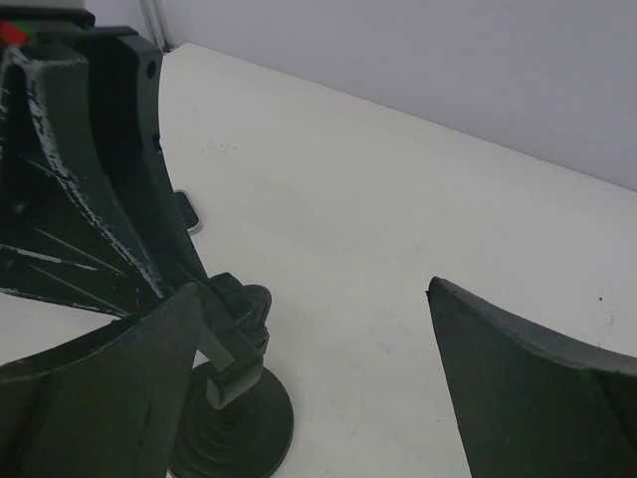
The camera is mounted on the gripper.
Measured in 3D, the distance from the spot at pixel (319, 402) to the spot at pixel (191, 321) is 0.263 meters.
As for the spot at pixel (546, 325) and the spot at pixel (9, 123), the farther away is the spot at pixel (546, 325).
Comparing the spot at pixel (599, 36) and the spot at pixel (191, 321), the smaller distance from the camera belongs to the spot at pixel (191, 321).
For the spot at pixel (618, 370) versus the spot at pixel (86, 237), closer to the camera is the spot at pixel (618, 370).
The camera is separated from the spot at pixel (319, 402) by 0.364 meters.
